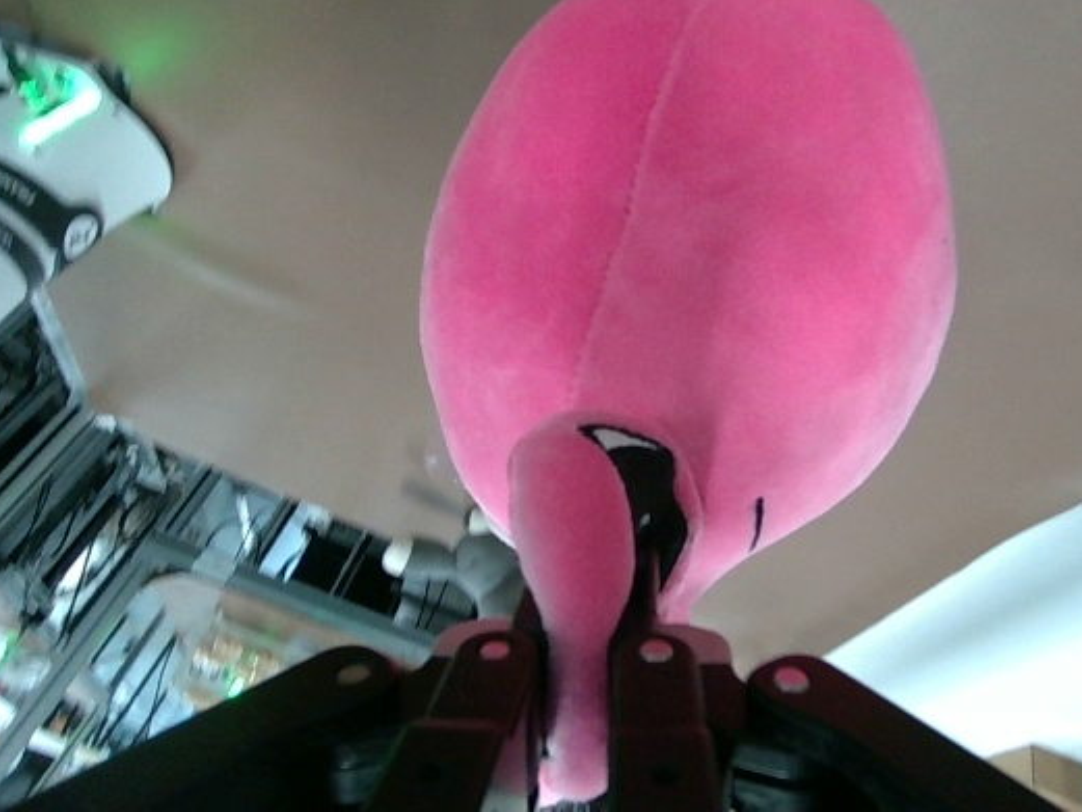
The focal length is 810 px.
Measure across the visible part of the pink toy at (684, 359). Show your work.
True size ≈ 13.2 cm
Endpoints: (443, 426), (951, 286)
Size in the image = √((951 - 443)² + (426 - 286)²) = 527 px
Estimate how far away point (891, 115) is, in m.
0.19
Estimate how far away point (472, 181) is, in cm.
19.4
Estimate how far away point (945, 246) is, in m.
0.20
